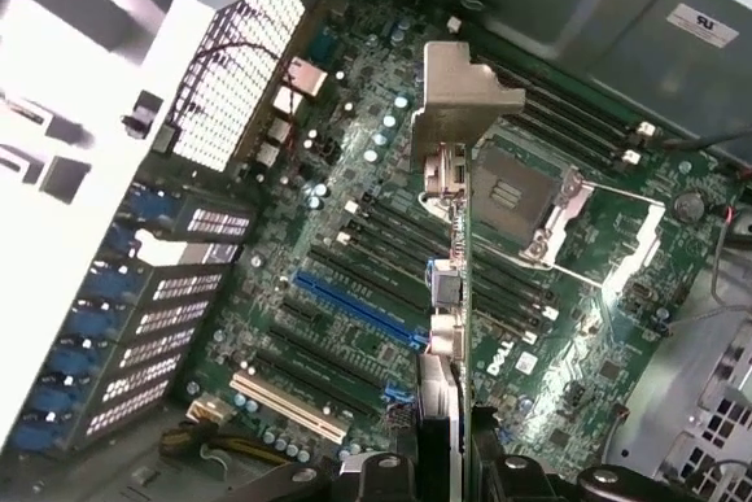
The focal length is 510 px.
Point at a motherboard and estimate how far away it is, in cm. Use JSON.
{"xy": [598, 223], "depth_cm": 34.8}
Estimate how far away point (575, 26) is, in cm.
29.4
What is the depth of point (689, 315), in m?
0.35
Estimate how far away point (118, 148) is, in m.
0.20
